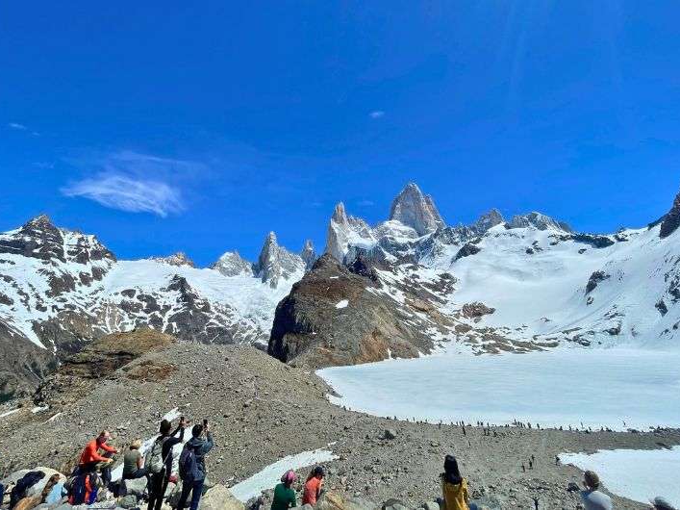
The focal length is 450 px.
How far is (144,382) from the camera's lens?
34.3 metres

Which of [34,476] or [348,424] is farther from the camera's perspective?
[348,424]

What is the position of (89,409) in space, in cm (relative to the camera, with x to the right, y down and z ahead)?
(-1763, 1093, 3123)

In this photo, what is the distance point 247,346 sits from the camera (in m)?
50.8

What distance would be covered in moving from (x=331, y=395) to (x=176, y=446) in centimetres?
2458

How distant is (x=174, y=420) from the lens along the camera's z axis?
29417mm

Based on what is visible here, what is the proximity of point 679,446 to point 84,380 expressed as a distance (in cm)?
4518

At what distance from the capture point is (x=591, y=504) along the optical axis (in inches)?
373

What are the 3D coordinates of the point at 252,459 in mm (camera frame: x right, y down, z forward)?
(-4846, 11322, 24625)

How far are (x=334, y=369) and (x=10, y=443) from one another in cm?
5113

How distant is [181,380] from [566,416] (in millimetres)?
33058

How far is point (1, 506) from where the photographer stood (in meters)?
15.6

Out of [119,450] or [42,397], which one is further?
[42,397]

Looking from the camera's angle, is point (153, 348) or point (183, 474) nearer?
point (183, 474)

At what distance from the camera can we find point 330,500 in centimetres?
1257

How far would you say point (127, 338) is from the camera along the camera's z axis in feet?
143

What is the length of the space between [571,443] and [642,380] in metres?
42.7

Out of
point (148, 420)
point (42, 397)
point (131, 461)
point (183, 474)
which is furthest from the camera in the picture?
point (42, 397)

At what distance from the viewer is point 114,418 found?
29806mm

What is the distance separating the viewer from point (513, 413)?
4115 cm

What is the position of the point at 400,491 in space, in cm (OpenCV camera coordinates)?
(253, 997, 1889)

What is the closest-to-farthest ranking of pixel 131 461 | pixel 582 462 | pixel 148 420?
pixel 131 461
pixel 582 462
pixel 148 420

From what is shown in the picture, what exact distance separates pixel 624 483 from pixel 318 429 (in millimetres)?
16315
